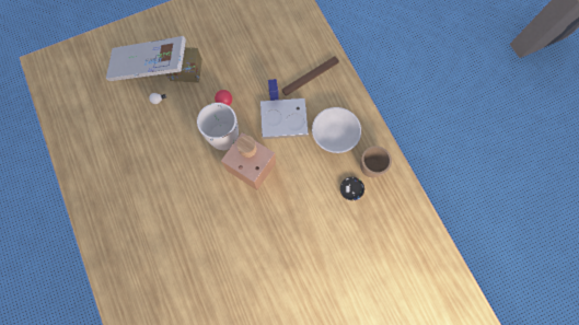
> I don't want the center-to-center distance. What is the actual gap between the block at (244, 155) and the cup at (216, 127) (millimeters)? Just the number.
12
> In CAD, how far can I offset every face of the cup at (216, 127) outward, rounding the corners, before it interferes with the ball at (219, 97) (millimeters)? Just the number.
32
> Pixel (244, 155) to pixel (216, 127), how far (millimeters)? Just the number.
147
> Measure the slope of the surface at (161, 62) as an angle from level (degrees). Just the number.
18
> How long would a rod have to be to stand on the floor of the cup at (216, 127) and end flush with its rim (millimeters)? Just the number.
86
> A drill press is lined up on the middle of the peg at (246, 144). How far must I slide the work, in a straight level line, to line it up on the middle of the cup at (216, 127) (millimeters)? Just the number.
88
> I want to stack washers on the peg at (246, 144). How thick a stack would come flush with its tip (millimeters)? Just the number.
30
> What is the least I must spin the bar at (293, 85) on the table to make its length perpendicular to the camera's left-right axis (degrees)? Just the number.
54
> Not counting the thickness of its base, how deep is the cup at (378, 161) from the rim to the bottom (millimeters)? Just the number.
52
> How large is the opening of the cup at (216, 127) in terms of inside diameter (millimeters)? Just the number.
78
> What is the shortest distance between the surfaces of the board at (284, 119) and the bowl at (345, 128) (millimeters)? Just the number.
15
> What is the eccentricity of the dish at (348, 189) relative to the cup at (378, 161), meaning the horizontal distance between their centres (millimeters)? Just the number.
70
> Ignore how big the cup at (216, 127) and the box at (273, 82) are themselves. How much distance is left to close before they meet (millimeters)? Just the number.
104
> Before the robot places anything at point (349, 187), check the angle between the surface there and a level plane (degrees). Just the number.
1
